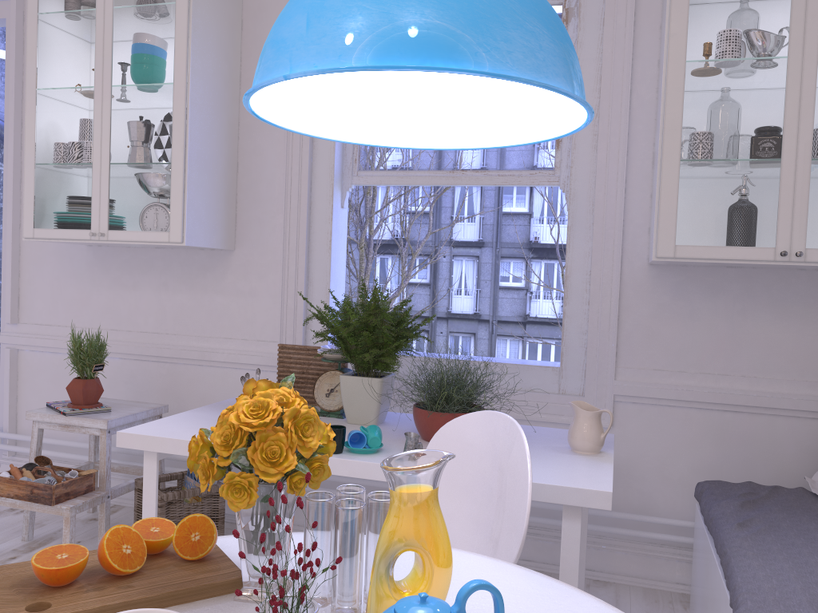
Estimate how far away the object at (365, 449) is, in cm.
212.9
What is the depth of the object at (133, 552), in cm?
117.0
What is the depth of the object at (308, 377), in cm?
282.4
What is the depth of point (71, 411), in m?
2.968
